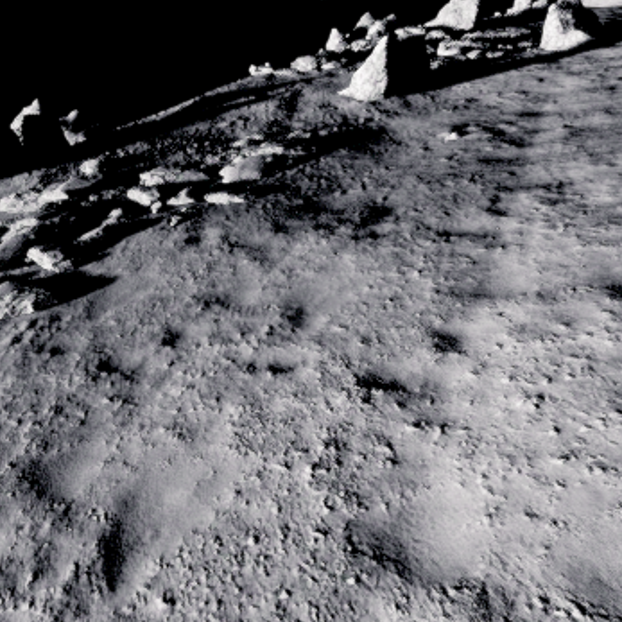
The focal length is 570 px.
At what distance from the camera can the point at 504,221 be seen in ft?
31.6

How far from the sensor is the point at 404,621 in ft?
12.7

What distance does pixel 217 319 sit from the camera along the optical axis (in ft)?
29.2

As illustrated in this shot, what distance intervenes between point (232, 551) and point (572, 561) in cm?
253

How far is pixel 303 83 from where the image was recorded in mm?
25147

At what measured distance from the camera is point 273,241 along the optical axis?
11374 millimetres

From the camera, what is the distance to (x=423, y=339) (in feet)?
22.8

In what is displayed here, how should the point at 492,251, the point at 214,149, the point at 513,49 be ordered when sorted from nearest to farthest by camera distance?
the point at 492,251 → the point at 214,149 → the point at 513,49

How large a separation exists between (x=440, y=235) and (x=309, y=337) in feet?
11.0

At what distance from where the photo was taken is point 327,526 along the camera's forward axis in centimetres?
476

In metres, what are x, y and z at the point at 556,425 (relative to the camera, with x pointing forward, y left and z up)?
(5.03, -2.01, -0.96)

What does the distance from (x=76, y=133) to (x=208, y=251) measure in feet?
59.5

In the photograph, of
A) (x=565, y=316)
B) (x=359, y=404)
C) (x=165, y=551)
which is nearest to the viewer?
(x=165, y=551)

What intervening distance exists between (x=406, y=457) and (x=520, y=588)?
1.58m

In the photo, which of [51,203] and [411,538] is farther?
[51,203]

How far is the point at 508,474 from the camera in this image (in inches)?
185

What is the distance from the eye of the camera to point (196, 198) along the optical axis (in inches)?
568

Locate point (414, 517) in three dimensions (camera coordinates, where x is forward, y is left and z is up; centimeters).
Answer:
(462, -79, -162)

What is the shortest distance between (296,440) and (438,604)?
89.7 inches

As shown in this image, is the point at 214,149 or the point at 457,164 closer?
the point at 457,164

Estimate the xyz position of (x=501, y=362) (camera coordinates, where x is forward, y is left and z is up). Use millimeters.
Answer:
(6104, -1901, -531)

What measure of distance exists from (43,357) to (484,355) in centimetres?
668

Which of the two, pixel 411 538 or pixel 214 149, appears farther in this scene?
pixel 214 149
